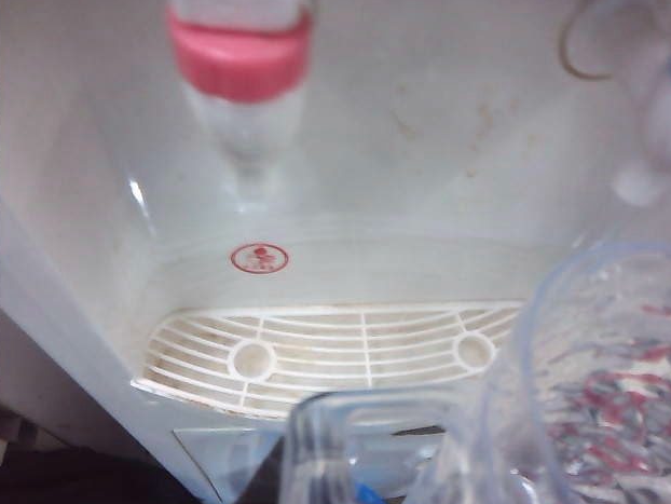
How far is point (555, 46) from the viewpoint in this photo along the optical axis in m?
0.14

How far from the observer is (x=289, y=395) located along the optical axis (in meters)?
0.24

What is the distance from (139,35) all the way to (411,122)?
0.08m

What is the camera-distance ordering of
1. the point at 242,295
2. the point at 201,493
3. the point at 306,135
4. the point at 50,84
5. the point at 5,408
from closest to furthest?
1. the point at 50,84
2. the point at 306,135
3. the point at 242,295
4. the point at 5,408
5. the point at 201,493

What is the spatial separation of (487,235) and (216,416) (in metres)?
0.16

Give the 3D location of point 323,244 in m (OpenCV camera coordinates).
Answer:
(-0.006, -0.003, 0.219)

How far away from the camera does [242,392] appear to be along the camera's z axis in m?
0.24

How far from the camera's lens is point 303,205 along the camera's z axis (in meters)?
0.20

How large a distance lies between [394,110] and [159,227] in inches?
4.21

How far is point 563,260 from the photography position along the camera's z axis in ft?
0.79

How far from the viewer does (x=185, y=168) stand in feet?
0.57

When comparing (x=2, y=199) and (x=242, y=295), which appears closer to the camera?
(x=2, y=199)

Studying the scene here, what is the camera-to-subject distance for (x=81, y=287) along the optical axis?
17.6cm

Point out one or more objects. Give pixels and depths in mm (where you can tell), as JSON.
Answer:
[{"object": "drip tray", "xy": [339, 357], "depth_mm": 257}, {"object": "red-collared tap", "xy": [241, 59], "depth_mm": 85}, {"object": "mug", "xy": [601, 395]}]

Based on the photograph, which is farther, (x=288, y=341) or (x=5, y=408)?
(x=5, y=408)

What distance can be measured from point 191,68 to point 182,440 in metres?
0.31

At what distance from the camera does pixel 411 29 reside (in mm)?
135

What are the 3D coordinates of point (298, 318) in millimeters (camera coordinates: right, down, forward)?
(-20, 36, 266)
